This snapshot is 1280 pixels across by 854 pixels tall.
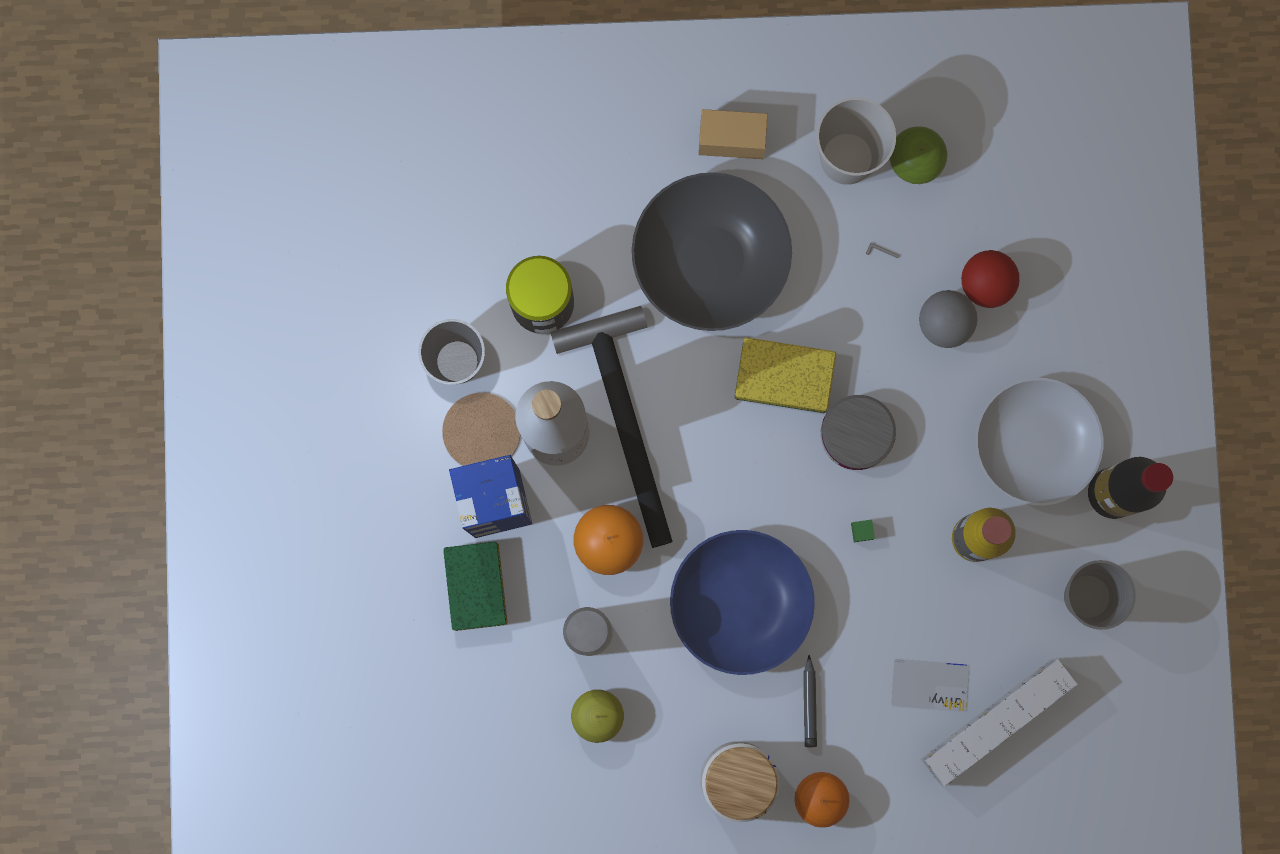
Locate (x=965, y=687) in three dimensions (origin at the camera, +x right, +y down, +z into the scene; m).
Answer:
(0.374, 0.299, 2.606)

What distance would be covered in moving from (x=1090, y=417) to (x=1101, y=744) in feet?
1.23

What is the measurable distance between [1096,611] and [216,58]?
3.986ft

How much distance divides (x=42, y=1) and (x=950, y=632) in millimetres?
1875

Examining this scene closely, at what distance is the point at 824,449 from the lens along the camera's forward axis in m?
2.63

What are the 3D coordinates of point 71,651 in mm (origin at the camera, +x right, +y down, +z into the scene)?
(-876, 346, 3499)

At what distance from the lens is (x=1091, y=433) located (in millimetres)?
2619

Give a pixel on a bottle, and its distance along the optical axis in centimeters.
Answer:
[553,423], 238.9 centimeters

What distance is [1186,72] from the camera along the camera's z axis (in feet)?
8.79

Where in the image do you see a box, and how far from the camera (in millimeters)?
(999, 721), 2560 millimeters

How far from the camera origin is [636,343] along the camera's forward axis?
264.7 centimetres

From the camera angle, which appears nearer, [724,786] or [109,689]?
[724,786]

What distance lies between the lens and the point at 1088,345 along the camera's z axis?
2.65m

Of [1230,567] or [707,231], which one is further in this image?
[1230,567]

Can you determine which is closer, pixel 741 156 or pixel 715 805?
pixel 715 805

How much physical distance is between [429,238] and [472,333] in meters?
0.15

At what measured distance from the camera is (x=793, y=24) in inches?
105.76

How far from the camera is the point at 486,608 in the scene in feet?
8.47

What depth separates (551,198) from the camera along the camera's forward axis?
266.5 centimetres
